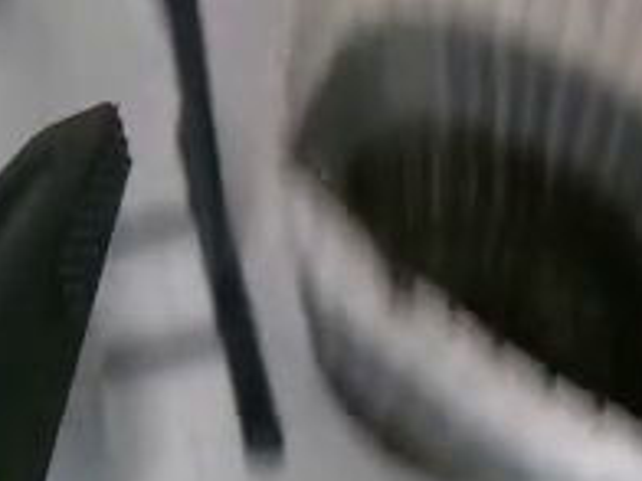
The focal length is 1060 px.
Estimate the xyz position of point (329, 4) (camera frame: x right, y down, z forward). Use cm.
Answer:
(0.9, -19.8, 88.2)

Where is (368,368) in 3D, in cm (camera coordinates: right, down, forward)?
(4.1, 10.0, 85.8)

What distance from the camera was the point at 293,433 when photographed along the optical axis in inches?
42.77

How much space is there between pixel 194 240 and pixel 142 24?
0.286 metres

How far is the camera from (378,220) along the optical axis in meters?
1.119

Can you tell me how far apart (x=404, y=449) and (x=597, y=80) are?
380mm

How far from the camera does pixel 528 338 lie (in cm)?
112.4

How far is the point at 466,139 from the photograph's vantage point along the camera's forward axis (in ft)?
3.592

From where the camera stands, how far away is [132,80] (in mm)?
1251

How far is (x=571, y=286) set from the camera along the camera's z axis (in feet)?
3.722

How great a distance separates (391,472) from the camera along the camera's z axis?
1.067 m

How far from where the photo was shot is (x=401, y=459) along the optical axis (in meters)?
1.036

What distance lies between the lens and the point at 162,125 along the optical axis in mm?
1225

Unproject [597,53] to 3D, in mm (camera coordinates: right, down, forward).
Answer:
(238, -160, 881)
